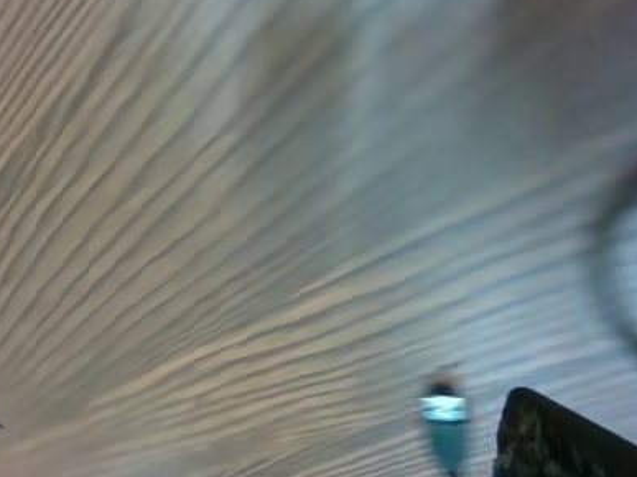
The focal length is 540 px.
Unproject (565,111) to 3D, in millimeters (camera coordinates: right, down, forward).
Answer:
(69, -36, 160)

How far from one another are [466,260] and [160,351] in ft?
0.49

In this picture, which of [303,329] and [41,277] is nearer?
[303,329]

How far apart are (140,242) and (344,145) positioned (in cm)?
10.0

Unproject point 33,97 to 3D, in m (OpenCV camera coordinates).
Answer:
(-0.113, -0.056, 0.196)

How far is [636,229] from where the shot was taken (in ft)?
0.57

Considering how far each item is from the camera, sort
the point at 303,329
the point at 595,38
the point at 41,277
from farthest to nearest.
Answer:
the point at 41,277 → the point at 303,329 → the point at 595,38

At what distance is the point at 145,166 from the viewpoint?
0.662ft

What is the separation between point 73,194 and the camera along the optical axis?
0.714 ft

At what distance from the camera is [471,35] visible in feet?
0.51

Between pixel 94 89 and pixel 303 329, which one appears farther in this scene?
pixel 303 329

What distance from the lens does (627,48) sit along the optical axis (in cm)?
14.9

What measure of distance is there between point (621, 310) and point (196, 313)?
0.16m

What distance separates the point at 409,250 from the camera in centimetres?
19.5

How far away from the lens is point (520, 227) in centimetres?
18.1

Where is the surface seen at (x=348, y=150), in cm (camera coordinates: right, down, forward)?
(0.9, -2.9, 18.0)

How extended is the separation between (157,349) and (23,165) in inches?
4.21

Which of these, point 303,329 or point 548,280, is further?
point 303,329

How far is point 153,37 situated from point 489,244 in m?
0.13

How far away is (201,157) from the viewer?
0.19 m

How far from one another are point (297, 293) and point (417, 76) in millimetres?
96

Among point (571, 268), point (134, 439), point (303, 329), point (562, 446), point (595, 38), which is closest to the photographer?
point (562, 446)

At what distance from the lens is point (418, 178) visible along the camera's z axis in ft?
0.59
